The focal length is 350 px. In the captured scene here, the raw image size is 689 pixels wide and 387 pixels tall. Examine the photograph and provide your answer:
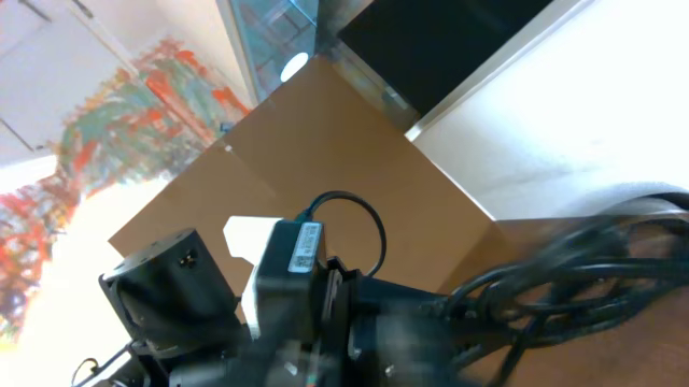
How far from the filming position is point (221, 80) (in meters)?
2.672

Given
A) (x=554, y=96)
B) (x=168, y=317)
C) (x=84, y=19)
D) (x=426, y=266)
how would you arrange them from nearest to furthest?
1. (x=168, y=317)
2. (x=554, y=96)
3. (x=426, y=266)
4. (x=84, y=19)

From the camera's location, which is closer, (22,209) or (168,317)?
(168,317)

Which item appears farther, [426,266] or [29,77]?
[29,77]

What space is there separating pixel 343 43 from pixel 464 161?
0.571 metres

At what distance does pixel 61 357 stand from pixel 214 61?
2.234 m

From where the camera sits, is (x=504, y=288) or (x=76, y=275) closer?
(x=504, y=288)

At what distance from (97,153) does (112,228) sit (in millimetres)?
555

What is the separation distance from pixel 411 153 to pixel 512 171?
339 millimetres

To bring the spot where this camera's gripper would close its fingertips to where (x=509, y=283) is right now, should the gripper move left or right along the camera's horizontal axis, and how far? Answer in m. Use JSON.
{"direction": "right", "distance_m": 0.083}

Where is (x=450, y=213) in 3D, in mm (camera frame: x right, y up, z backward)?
(335, -66, -1077)

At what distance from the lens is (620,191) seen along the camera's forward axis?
2.043 feet

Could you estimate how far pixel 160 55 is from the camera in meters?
2.626

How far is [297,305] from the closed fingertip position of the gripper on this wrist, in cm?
5.1

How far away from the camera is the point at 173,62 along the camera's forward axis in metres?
2.632

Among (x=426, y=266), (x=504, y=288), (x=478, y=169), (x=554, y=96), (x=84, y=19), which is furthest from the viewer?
(x=84, y=19)

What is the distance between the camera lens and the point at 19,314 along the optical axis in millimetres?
2304

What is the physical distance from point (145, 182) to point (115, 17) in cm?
117.7

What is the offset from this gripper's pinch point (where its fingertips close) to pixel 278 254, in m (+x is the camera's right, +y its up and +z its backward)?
(-0.026, 0.009, -0.052)

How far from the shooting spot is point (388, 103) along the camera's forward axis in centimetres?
111.4

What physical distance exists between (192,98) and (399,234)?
87.09 inches

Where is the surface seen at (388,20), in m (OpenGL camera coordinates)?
(0.141, 0.524, -1.067)

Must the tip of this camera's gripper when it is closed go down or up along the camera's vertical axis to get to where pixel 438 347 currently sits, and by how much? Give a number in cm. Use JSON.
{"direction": "down", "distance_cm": 4.0}

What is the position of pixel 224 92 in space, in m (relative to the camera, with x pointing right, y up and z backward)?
(-0.897, 0.757, -2.667)

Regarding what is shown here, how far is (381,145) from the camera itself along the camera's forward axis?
1.082m

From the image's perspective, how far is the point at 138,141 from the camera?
99.92 inches

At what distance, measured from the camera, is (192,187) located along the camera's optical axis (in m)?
0.983
